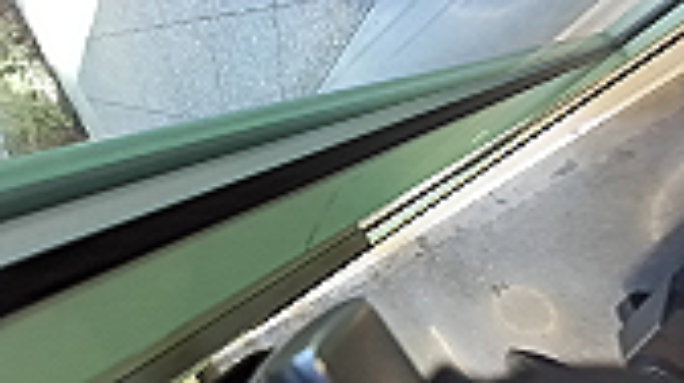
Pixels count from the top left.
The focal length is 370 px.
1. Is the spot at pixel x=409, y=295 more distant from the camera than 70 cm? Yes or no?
yes
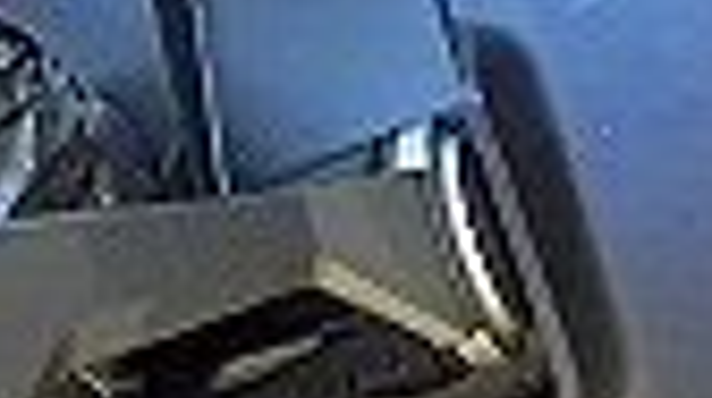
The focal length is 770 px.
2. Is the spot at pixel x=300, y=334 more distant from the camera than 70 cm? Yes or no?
no
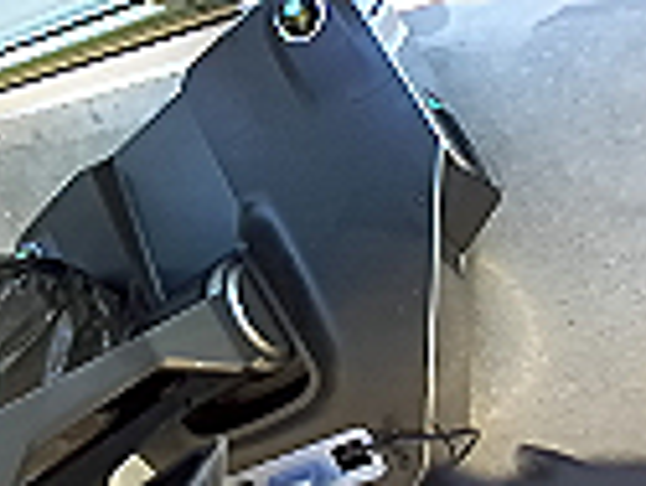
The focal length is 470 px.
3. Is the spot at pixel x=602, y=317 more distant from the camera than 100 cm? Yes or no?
no
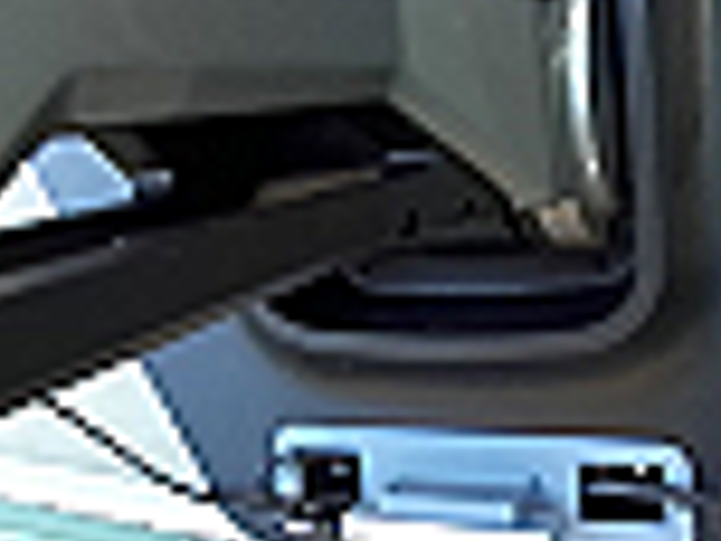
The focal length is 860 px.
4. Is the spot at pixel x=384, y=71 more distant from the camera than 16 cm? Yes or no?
yes
